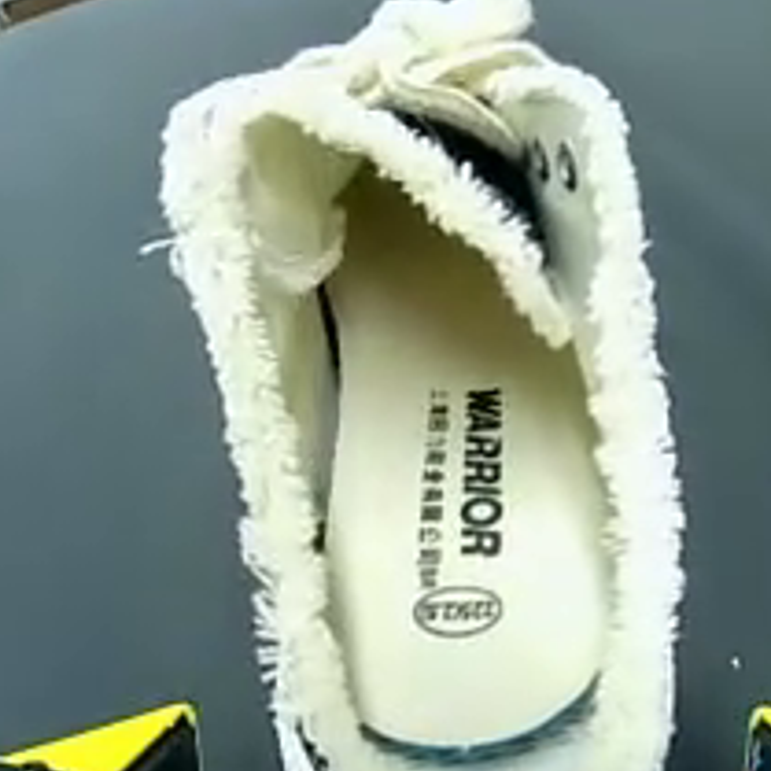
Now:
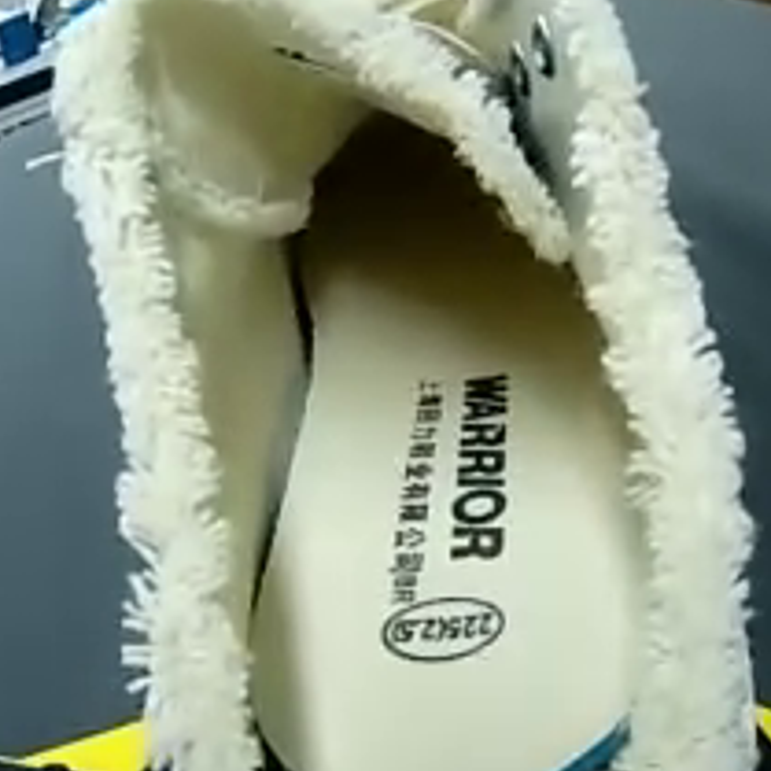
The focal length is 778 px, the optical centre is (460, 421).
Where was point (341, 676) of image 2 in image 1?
[381, 644]
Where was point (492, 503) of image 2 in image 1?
[491, 509]
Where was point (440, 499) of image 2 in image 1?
[451, 503]
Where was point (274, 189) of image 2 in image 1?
[323, 239]
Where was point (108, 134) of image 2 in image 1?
[218, 239]
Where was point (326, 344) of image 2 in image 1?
[350, 349]
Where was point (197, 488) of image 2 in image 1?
[303, 533]
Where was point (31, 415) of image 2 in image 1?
[65, 364]
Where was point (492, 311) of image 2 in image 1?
[489, 339]
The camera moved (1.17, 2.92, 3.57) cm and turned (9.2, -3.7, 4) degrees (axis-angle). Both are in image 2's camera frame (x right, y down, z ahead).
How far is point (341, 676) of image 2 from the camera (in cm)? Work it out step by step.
Match in image 1: (381, 644)
Lens distortion: too large to triangulate
Depth ≈ 9.6 cm
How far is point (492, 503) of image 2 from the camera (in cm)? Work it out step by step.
Match in image 1: (491, 509)
Lens distortion: small
Corrected for the turn = (491, 509) rotated by (-9.2, 3.7, -4) degrees = (554, 635)
Shift in y = 635 - 503 = 132 px
Pixels from centre = 635 - 421 = 214 px
Depth = (focal length * move down - pixels from centre * move ahead) / shift = (778 * 2.92 - 214 * 3.57) / 132 = (2271.76 - 763.98) / 132 = 1507.78 / 132 = 11.4 cm
